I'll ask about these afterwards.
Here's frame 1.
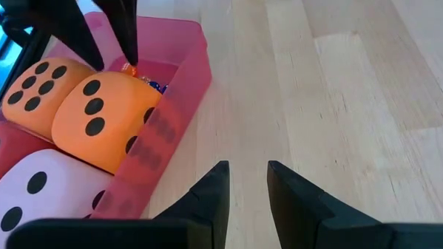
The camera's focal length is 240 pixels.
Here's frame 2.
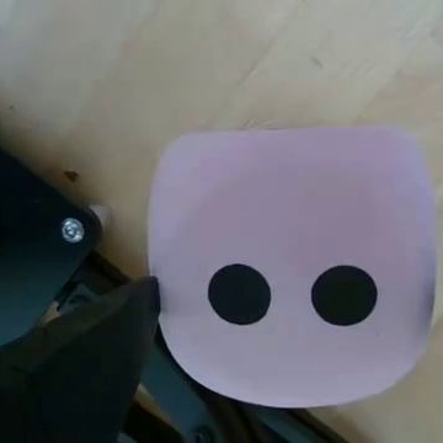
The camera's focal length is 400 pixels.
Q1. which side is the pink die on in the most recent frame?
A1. Right.

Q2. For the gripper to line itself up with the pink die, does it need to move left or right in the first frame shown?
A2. Left.

